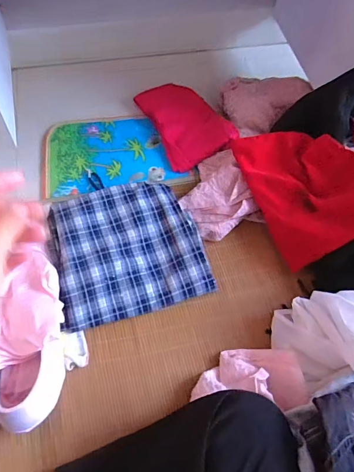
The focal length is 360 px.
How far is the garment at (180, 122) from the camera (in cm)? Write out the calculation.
Endpoints: (151, 88), (196, 166)
Actual size: about 19.7 cm
Apparent size = sqrt((196 - 151)^2 + (166 - 88)^2) = 90 px
Depth = focal length * actual size / apparent size = 360 * 19.7 / 90 = 78.8 cm
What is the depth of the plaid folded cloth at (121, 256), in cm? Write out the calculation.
Endpoints: (54, 266), (198, 231)
Actual size: about 26.8 cm
Apparent size = sqrt((198 - 54)^2 + (266 - 231)^2) = 148 px
Depth = focal length * actual size / apparent size = 360 * 26.8 / 148 = 65.2 cm
